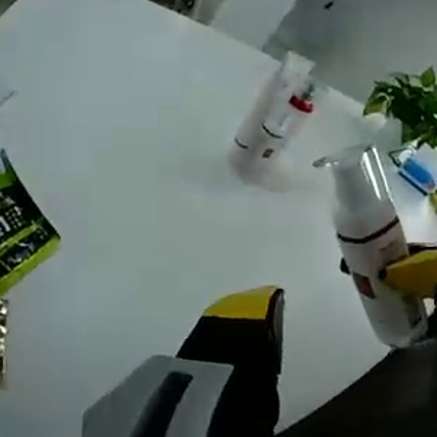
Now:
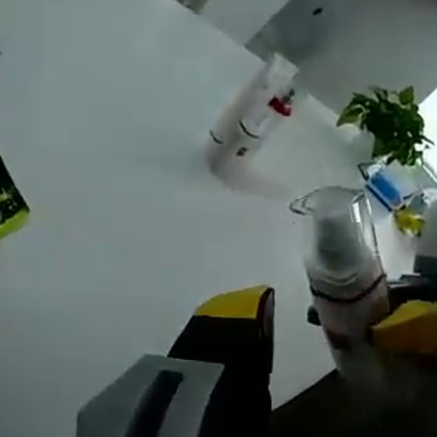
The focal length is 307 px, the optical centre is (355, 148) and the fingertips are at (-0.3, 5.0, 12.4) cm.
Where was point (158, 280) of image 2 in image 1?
[193, 290]
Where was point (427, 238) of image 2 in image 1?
out of view
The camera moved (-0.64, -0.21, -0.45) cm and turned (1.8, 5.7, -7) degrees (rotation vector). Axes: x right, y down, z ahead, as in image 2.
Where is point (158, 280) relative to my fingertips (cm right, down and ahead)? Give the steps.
Same point in image 1: (193, 290)
Lens distortion: too large to triangulate
Depth ≈ 20.5 cm
Right of the camera ≈ -16.8 cm
Down from the camera ≈ 11.3 cm
Offset = (right, down, depth) − fingertips = (-16.8, 11.3, 20.5) − (-0.3, 5.0, 12.4) = (-16.5, 6.3, 8.1) cm
If I closed now, would that point be between the fingertips? no
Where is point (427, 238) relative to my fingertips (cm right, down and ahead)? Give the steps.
Same point in image 1: out of view, so can't triangulate
Depth ≈ 23.8 cm
Right of the camera ≈ 5.9 cm
Down from the camera ≈ 7.3 cm
Offset = (right, down, depth) − fingertips = (5.9, 7.3, 23.8) − (-0.3, 5.0, 12.4) = (6.2, 2.3, 11.4) cm
If I closed now, would that point be between the fingertips? no
